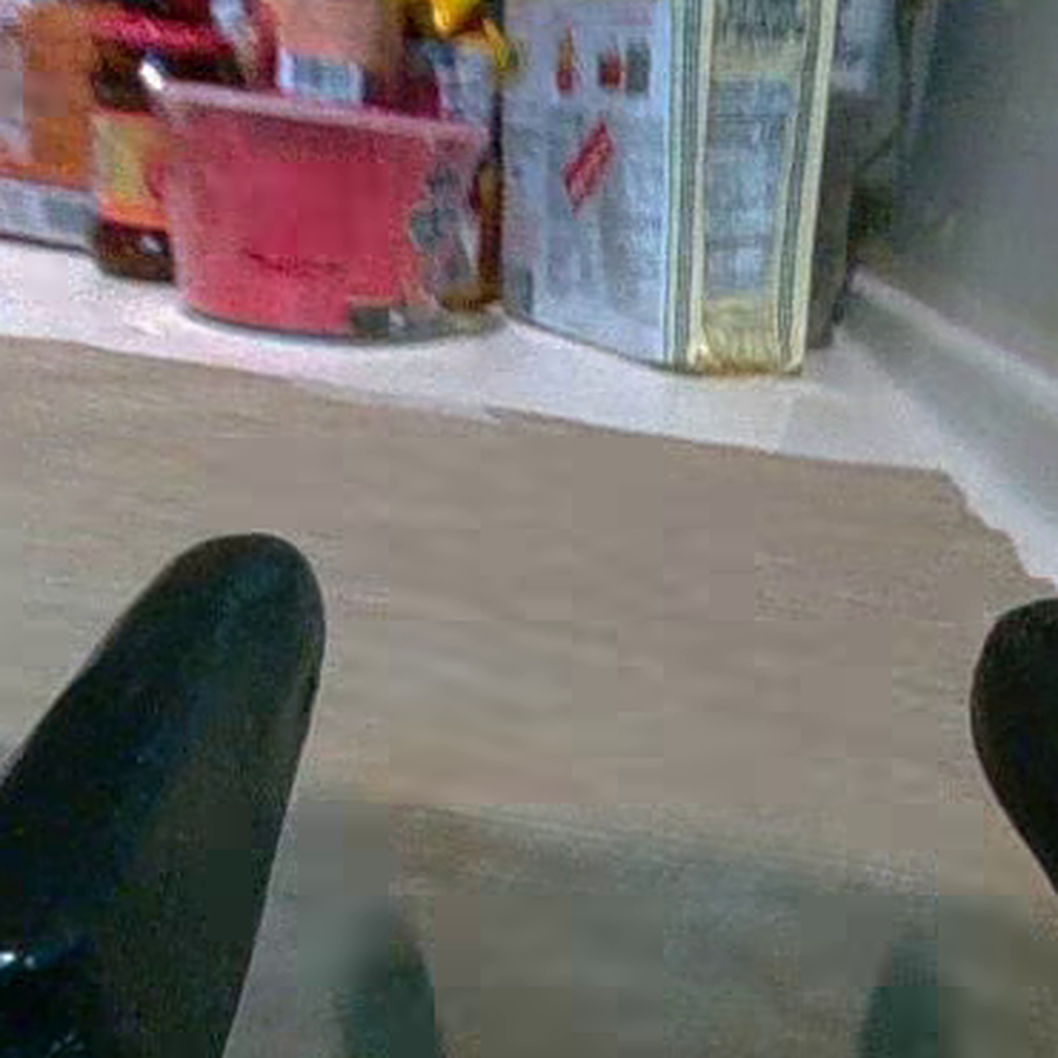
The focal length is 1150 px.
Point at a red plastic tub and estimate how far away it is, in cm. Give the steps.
Position in the image: (321, 215)
Edges: (296, 329), (328, 106)
Size in pixels = sqrt((328 - 296)^2 + (329 - 106)^2) = 225 px
Physical size: about 7.7 cm
Distance = focal length * physical size / size in pixels = 1150 * 7.7 / 225 = 39.4 cm
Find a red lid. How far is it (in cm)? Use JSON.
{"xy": [130, 30], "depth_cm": 46.7}
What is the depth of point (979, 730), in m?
0.10
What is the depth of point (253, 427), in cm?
29.7
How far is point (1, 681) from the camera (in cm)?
15.8
